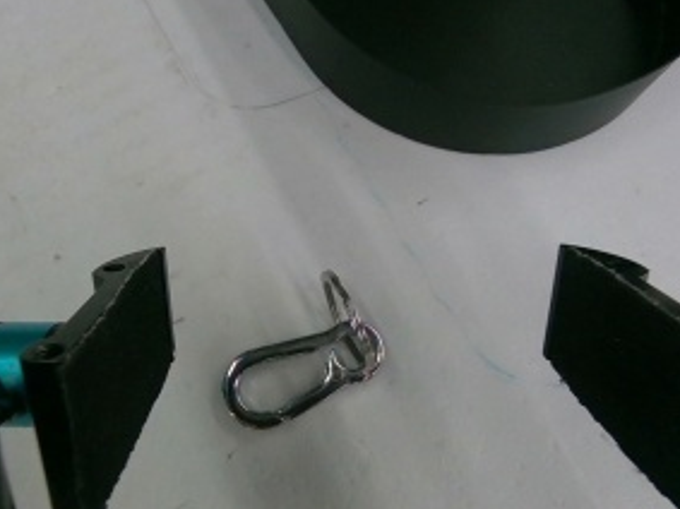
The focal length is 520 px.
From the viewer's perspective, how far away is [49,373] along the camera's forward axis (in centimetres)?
6.3

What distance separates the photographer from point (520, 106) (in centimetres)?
16.0

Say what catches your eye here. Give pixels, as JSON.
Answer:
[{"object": "black tray", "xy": [503, 99]}]

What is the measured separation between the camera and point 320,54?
179 millimetres

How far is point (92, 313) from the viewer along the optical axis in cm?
7.5

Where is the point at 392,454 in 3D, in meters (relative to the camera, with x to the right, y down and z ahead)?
(0.015, 0.058, 0.151)

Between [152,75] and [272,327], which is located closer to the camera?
[272,327]

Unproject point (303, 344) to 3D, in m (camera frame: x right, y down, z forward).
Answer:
(-0.011, 0.027, 0.154)

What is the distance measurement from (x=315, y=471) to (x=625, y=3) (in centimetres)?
21.0

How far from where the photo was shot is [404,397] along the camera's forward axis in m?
0.157

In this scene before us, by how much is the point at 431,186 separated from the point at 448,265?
1.13 inches

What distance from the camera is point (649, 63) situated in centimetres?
20.3

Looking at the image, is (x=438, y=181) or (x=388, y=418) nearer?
(x=388, y=418)

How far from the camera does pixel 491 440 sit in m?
0.155

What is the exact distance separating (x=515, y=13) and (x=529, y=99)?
4.0cm

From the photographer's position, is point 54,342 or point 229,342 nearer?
point 54,342

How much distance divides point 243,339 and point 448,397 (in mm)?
64

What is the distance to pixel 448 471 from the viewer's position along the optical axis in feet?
0.495
